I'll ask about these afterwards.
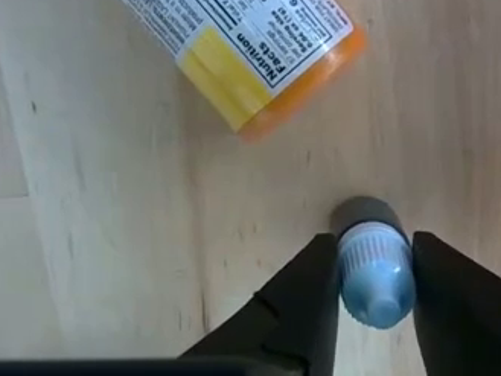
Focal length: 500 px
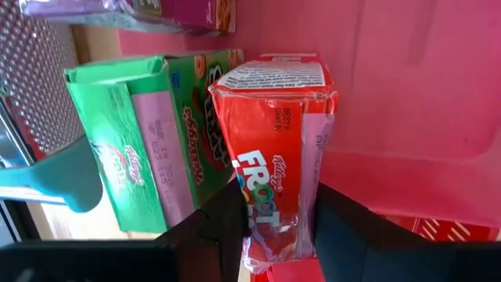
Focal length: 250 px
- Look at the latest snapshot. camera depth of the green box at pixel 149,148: 8.6 cm
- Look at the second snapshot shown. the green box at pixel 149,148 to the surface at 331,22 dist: 14.8 cm
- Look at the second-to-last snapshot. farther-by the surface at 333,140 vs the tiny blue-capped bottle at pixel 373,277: 3.4 cm
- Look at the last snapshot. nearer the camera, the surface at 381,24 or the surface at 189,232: the surface at 189,232
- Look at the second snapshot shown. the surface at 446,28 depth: 15.9 cm
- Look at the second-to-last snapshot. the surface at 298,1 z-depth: 9.1 cm
